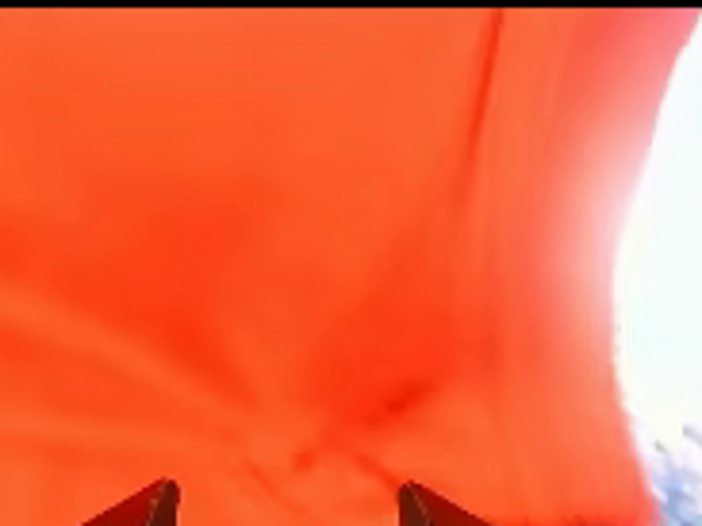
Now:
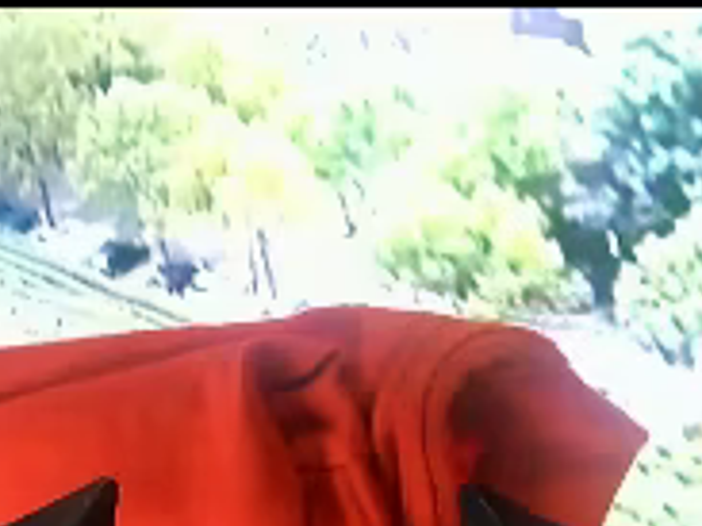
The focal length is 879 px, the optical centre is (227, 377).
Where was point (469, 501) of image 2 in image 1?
on the gripper
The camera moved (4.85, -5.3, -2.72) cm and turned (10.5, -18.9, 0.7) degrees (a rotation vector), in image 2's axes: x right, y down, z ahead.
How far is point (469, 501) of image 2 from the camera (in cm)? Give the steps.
Same point in image 1: it moves with the camera, so can't triangulate
Depth by eye ≈ 16.1 cm
